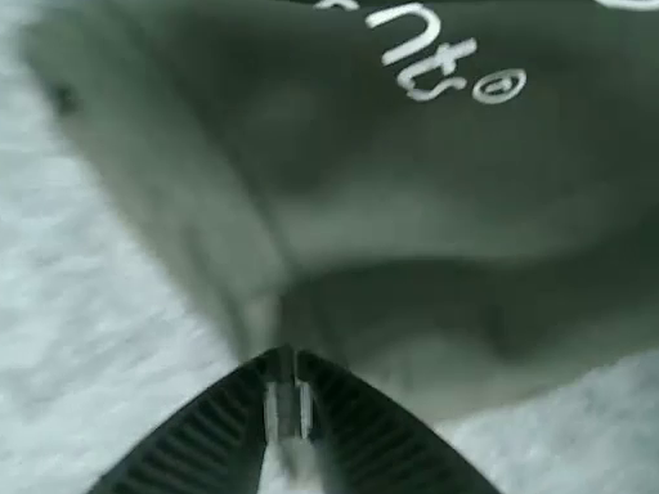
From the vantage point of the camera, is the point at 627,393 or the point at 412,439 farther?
the point at 627,393

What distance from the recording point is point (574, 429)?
19.3 cm

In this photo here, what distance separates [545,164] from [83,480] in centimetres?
17.9

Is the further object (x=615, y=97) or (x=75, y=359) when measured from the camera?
(x=75, y=359)

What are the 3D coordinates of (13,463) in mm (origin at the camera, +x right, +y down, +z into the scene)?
(-107, 73, 194)

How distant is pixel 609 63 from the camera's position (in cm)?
14.0

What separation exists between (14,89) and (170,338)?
8.1cm

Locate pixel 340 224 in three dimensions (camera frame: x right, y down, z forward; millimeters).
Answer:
(3, -6, 149)

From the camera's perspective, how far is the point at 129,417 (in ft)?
0.62

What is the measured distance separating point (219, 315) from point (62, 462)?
8.1cm

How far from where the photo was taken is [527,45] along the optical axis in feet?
0.46

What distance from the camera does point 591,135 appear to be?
0.476 feet

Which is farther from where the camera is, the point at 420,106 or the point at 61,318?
the point at 61,318

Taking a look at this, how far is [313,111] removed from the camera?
0.464ft

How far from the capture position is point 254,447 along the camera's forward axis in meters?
0.11

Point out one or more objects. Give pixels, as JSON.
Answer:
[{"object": "shirt", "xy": [460, 212]}]

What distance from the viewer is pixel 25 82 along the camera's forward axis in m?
0.15
